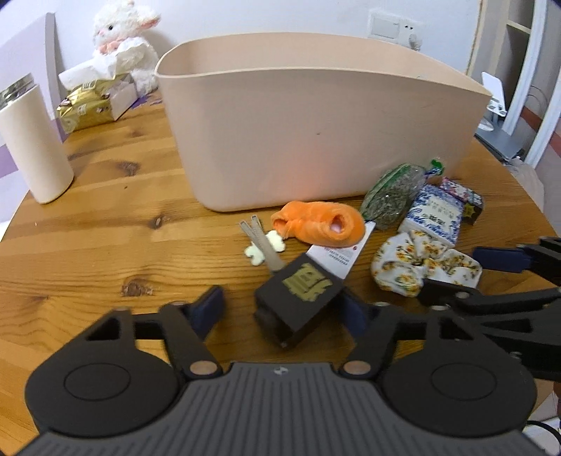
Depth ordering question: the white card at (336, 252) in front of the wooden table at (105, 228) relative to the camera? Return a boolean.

true

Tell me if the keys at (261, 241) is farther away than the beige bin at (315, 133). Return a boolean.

true

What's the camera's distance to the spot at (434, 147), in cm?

around 18.8 centimetres

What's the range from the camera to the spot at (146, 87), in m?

around 0.422 metres

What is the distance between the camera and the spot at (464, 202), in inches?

around 8.1 inches

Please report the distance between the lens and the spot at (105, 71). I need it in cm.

around 32.0 centimetres

